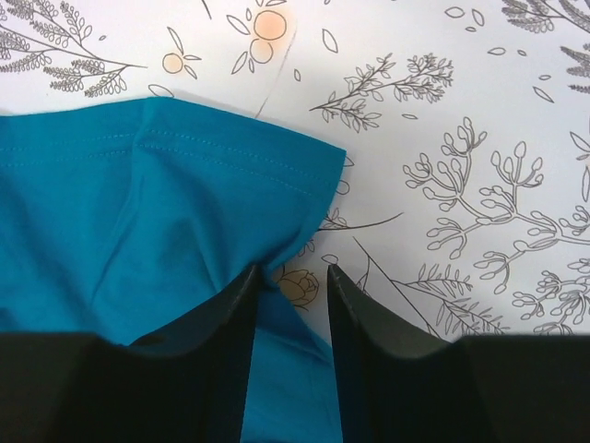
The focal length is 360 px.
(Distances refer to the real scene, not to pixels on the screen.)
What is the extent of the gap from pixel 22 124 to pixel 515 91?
20.4cm

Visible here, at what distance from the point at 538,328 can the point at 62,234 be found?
21.0 centimetres

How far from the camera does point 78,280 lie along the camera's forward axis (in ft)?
0.531

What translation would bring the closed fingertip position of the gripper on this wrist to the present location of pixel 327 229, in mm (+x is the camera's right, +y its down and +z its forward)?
(15, -18, 2)

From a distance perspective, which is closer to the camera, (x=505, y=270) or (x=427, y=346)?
(x=427, y=346)

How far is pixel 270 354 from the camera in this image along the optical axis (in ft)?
0.522

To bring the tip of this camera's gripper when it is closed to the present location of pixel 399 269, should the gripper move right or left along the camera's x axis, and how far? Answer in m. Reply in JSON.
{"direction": "right", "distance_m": 0.045}

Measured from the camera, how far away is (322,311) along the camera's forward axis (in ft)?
0.517

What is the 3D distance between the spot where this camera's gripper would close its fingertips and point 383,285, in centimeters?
3.9

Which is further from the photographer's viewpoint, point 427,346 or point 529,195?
point 529,195

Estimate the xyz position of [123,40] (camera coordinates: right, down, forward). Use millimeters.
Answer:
(-70, -76, 147)

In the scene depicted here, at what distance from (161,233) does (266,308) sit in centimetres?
5.5

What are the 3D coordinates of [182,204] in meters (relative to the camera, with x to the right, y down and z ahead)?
(-0.047, -0.009, 0.151)

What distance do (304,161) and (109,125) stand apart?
0.084m

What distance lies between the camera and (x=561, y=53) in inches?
5.20

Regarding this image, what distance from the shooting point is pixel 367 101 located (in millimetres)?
142

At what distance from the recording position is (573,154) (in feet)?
0.450

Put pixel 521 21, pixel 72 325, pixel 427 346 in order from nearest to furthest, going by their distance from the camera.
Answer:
1. pixel 427 346
2. pixel 521 21
3. pixel 72 325

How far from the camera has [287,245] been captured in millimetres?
154

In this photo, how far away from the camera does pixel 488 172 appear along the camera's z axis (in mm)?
141

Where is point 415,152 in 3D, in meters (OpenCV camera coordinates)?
(0.047, -0.029, 0.143)

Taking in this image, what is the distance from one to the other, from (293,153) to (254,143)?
16mm

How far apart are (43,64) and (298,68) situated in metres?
0.108

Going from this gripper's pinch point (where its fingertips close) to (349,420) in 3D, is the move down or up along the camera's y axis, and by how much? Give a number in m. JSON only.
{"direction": "down", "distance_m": 0.028}

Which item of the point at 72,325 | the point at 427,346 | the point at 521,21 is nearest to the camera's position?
the point at 427,346

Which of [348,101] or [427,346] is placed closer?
[427,346]

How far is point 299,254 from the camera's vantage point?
0.507 feet
